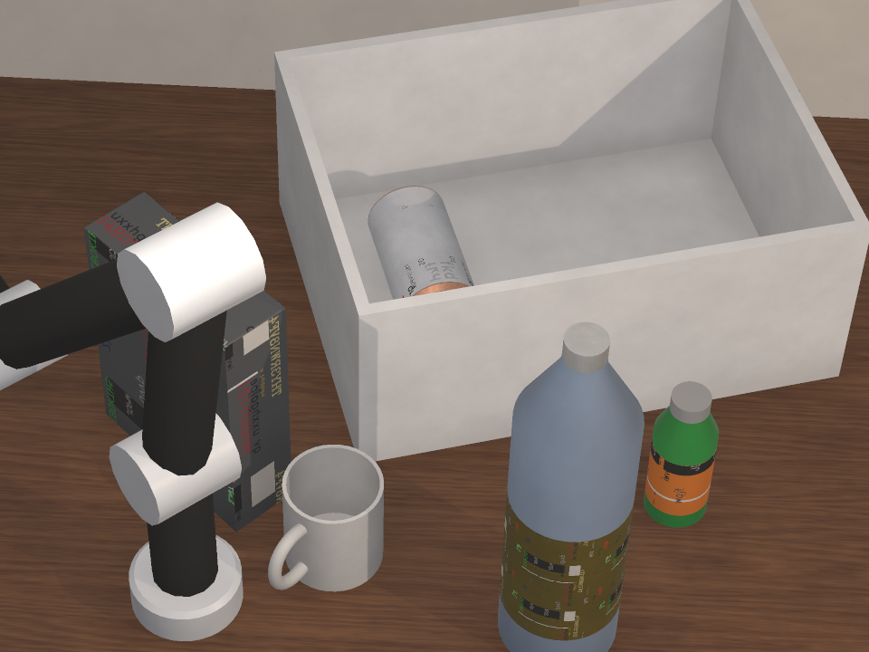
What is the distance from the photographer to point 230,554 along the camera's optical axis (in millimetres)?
1740

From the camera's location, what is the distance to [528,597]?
5.463 ft

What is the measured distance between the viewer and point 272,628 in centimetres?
173.8

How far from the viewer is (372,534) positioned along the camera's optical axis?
5.692 ft

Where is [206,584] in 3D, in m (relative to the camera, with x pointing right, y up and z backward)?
(-0.165, -0.187, -1.715)

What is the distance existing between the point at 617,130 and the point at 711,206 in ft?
0.35

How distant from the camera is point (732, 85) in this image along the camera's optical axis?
2.02 metres

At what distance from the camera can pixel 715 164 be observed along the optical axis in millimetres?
2083

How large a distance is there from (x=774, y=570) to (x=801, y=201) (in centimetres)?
31.2

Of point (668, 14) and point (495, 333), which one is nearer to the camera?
point (495, 333)

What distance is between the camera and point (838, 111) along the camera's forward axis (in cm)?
229.8

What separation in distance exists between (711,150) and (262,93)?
15.97 inches

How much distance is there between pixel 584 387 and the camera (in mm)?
1528

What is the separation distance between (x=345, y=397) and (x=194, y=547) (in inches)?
9.08

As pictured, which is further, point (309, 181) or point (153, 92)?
point (153, 92)

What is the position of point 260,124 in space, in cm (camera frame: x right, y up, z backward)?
(-15.5, 18.0, -210.8)

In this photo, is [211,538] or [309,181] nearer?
[211,538]
